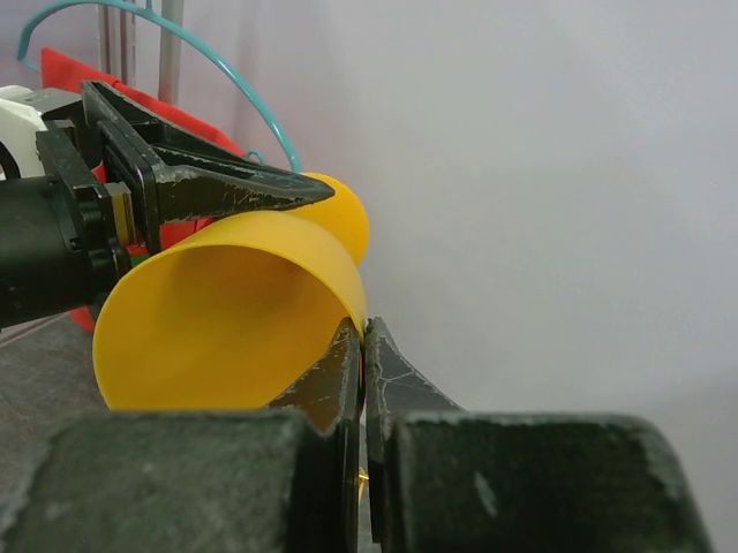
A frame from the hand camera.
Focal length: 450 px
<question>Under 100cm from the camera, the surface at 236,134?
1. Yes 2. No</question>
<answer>1</answer>
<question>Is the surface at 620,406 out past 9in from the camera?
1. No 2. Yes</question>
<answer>2</answer>
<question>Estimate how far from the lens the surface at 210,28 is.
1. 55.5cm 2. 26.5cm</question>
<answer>1</answer>
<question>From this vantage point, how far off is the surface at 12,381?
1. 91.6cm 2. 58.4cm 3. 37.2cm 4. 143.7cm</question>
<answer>2</answer>
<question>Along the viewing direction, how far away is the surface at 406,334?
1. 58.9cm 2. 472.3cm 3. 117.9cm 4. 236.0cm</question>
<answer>1</answer>
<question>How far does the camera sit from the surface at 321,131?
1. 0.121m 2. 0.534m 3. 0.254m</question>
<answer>2</answer>
